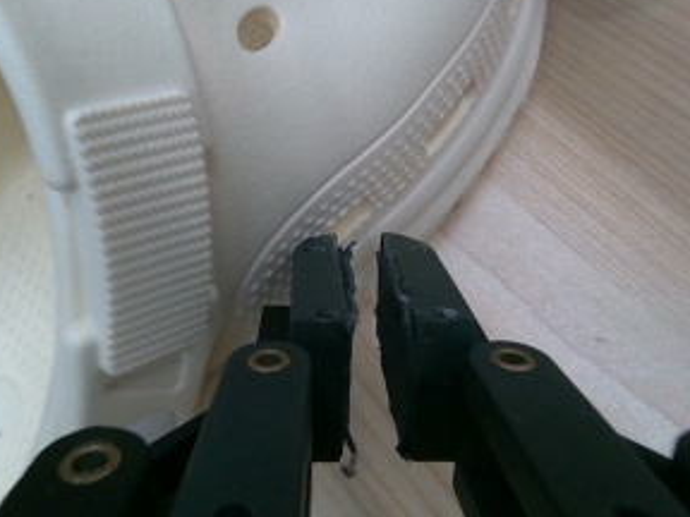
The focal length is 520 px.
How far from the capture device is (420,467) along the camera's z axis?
0.427ft

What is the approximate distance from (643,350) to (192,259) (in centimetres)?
11.3

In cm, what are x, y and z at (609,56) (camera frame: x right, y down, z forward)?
(7.4, -5.7, 14.8)

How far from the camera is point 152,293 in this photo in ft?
0.212

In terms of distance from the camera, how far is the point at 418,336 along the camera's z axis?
0.075 metres

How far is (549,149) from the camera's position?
14.4 cm

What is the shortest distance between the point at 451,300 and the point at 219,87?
0.149 feet

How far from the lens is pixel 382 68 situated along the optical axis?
0.320ft

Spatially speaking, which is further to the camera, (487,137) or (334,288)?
(487,137)

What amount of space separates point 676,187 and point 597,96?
3.2cm

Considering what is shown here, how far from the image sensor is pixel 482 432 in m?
0.072

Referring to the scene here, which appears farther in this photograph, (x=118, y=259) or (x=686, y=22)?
(x=686, y=22)

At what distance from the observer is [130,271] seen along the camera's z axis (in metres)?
0.061

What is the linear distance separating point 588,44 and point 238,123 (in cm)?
11.8

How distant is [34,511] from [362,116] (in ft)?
0.235

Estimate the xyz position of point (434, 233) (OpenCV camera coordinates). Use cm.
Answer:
(2.4, -0.7, 14.2)

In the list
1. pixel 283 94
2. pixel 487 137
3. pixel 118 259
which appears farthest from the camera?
pixel 487 137

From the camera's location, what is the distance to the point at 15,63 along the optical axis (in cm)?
4.8

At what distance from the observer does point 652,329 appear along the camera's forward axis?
12.9 cm

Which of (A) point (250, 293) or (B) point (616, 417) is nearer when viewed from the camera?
(A) point (250, 293)

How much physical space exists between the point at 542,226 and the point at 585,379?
40 millimetres

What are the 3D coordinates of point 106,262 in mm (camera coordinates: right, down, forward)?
(-28, 0, 59)

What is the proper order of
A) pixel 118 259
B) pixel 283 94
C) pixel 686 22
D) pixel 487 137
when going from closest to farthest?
pixel 118 259, pixel 283 94, pixel 487 137, pixel 686 22
